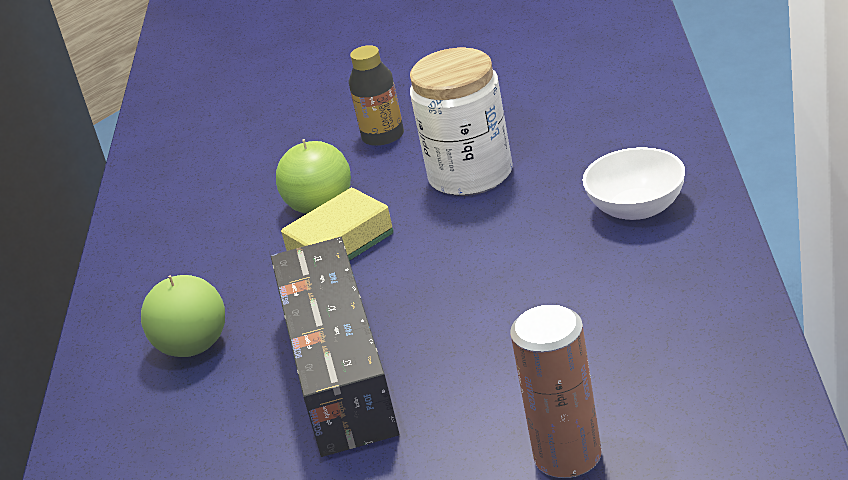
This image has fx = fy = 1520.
Q: Say how far the box @ x=333, y=348 is from the bottle @ x=374, y=98. Use meters.
A: 0.43 m
Q: Say how far the can @ x=556, y=390 is from the bowl @ x=634, y=182. Use meters.
A: 0.41 m
Q: Say how far point x=594, y=200 is from point x=668, y=127. Use meters.
A: 0.18 m
Q: Say how far point x=391, y=412 is from point x=339, y=126. Use meters.
A: 0.53 m
Q: Say how far point x=289, y=235 is from point x=776, y=433. Use meters.
A: 0.52 m
